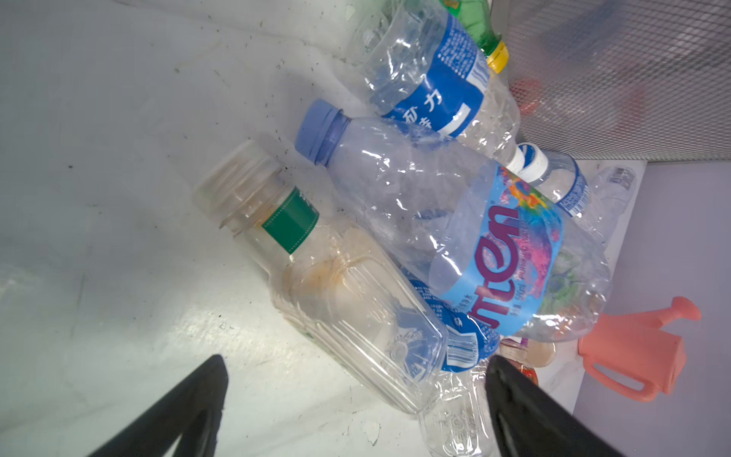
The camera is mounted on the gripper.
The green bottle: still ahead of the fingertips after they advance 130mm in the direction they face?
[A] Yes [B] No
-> A
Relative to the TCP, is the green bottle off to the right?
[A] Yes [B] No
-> A
